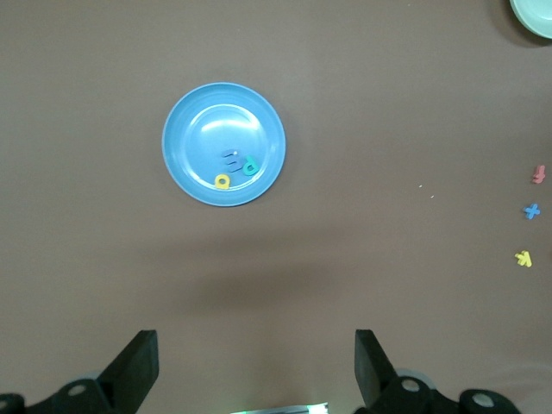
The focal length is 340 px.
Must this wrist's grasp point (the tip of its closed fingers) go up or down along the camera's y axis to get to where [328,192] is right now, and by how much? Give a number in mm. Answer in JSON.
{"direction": "up", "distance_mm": 94}

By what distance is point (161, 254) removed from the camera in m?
0.587

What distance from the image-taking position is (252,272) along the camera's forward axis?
60.6 cm

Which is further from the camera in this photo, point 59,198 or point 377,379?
point 59,198

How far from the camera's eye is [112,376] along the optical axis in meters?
0.114

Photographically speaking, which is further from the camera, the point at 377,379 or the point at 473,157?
the point at 473,157

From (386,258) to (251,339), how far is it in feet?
0.971

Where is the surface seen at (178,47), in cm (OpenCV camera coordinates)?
(-16.0, -26.3, 53.3)

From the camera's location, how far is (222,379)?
2.089 feet

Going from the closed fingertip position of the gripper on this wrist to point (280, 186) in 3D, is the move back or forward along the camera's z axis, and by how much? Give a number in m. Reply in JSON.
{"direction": "forward", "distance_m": 0.421}

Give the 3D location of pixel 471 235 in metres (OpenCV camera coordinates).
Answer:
(0.366, 0.048, 0.630)

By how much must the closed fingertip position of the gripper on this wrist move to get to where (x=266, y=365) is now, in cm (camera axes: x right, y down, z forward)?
(-1.2, 23.4, 47.5)

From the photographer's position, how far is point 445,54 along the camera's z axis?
1.867 feet

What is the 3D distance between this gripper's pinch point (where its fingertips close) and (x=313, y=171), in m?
0.447

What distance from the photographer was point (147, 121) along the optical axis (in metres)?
0.548

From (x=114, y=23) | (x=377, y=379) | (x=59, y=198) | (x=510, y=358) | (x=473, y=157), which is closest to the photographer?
(x=377, y=379)

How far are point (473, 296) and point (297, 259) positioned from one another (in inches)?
14.19

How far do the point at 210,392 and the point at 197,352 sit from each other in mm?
88

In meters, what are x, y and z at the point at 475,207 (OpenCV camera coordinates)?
(0.369, -0.006, 0.621)

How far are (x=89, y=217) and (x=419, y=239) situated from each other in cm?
59.0

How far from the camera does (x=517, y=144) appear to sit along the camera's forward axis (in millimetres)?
608

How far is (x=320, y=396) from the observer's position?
0.660 meters

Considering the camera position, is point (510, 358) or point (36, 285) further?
point (510, 358)

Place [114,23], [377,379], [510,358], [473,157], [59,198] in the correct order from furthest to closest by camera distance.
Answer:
[510,358] > [473,157] > [59,198] > [114,23] > [377,379]

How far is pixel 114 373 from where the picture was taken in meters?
0.115

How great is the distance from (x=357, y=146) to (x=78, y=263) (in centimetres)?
52.8

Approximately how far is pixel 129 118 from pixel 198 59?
14.8cm
